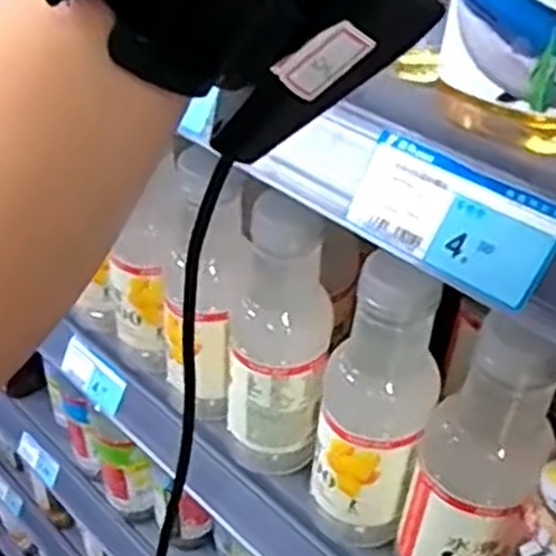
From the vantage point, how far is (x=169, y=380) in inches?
24.77

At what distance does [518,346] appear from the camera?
39.5 centimetres

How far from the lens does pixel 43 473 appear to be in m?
0.929

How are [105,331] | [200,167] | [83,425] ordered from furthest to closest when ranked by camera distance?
[83,425]
[105,331]
[200,167]

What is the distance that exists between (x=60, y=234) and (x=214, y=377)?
353 millimetres

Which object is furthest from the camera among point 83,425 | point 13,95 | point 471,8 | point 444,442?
point 83,425

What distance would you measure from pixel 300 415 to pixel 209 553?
37.6 centimetres

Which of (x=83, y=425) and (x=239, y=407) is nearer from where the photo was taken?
(x=239, y=407)

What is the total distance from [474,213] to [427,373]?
164 mm

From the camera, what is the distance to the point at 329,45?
23.4 centimetres

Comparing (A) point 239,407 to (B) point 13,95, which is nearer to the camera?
(B) point 13,95

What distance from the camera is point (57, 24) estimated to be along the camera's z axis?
0.202 meters

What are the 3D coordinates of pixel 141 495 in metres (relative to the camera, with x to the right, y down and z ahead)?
(-0.141, 0.226, 0.821)

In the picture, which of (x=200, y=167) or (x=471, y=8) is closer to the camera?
(x=471, y=8)

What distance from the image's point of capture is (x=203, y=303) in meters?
0.552

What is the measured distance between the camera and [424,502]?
1.499ft

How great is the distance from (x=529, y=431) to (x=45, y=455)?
67.6 centimetres

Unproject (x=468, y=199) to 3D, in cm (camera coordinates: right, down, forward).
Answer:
(6.7, -2.7, 31.6)

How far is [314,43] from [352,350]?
0.833 feet

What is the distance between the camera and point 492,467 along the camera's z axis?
43.2 centimetres

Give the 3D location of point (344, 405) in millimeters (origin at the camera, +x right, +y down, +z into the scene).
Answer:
(37, 74, 474)

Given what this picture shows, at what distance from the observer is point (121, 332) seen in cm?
64.0

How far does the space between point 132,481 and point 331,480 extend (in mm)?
364
